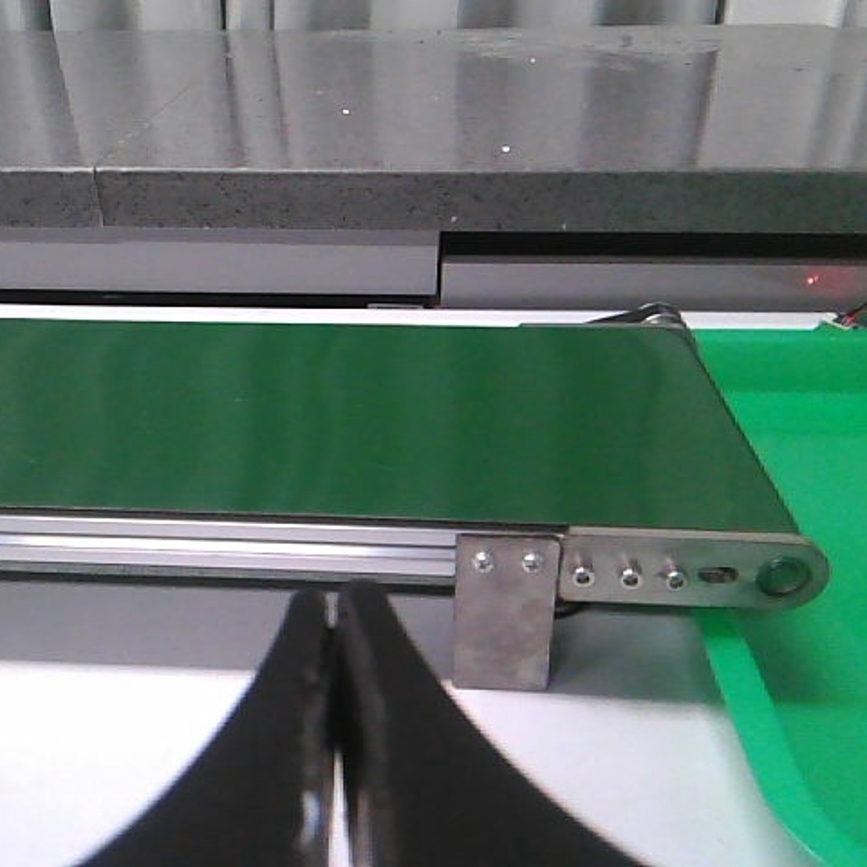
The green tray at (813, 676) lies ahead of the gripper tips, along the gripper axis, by 0.17 meters.
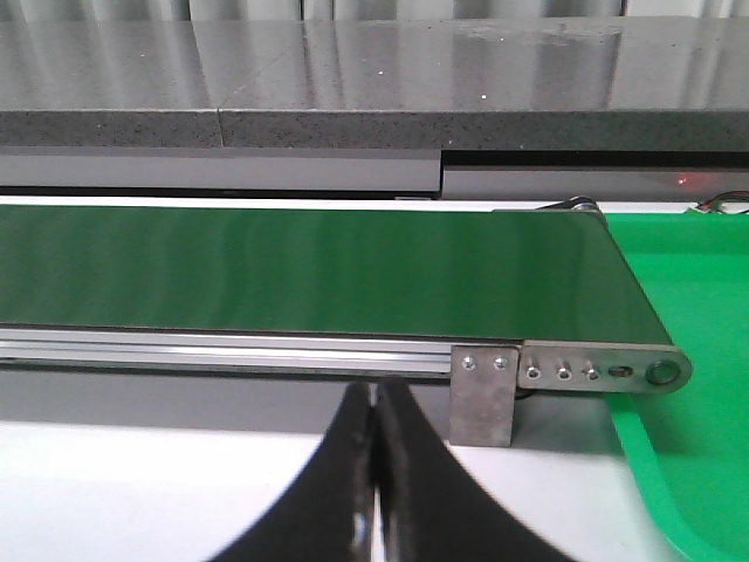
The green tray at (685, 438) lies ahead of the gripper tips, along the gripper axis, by 0.17 meters.
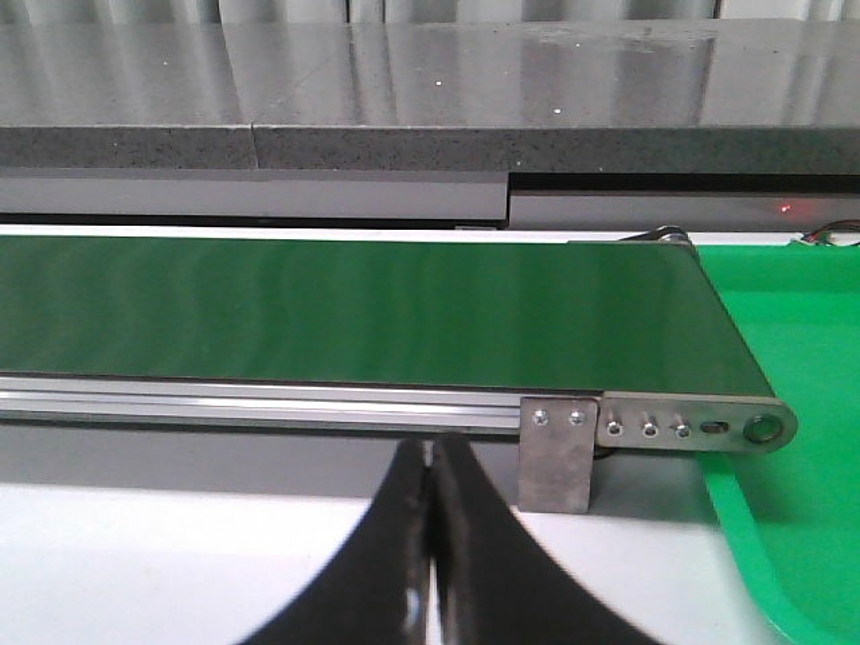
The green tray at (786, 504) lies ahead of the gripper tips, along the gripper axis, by 0.17 meters.
